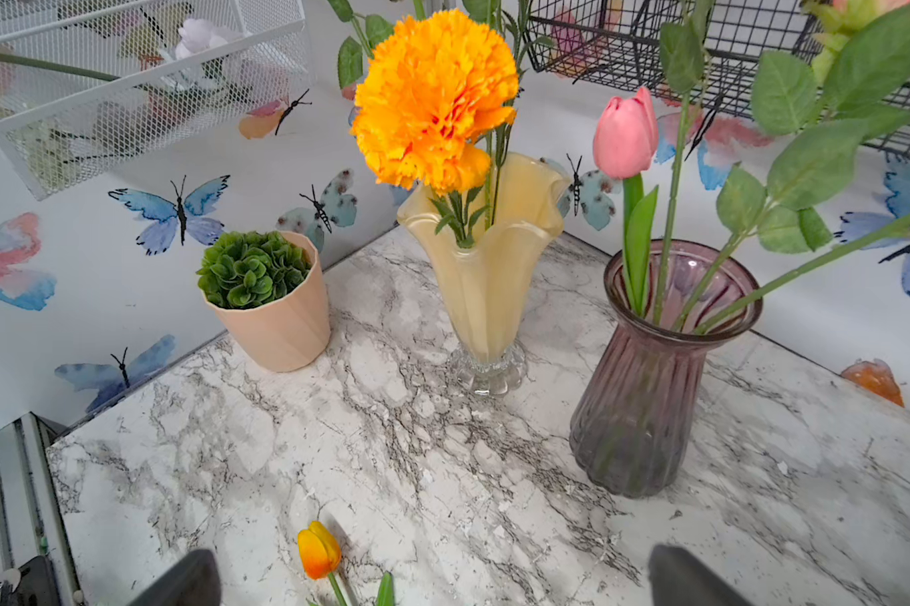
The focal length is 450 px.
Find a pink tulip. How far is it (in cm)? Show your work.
Location: (627, 123)
Edge pixels: (595, 133), (657, 133)
Apparent span = 657 - 595 = 62 px
True span ~ 3.4 cm
Depth = focal length * true span / apparent span = 450 * 3.4 / 62 = 24.7 cm
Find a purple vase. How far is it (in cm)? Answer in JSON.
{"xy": [654, 410], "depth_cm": 34.1}
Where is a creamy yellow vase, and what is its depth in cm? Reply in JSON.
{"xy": [485, 277], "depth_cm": 37.4}
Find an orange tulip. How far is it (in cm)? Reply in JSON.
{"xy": [320, 549], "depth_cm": 39.5}
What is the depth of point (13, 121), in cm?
30.8
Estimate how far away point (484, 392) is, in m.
0.520
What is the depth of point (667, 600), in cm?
9.3
